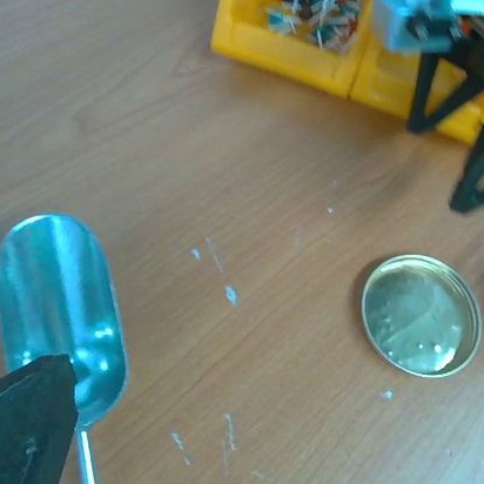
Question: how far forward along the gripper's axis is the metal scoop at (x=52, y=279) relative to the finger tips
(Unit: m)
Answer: 0.139m

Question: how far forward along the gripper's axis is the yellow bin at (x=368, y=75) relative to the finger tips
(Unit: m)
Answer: 0.311m

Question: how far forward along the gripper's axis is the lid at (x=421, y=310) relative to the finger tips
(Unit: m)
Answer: 0.198m

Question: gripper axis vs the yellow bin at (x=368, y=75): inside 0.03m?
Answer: nope

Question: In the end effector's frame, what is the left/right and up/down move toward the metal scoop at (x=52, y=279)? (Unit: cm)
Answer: 12.8cm to the left, 6.2cm down

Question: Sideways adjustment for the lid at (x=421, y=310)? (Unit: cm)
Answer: 9.5cm to the right

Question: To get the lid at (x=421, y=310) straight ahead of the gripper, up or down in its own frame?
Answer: down

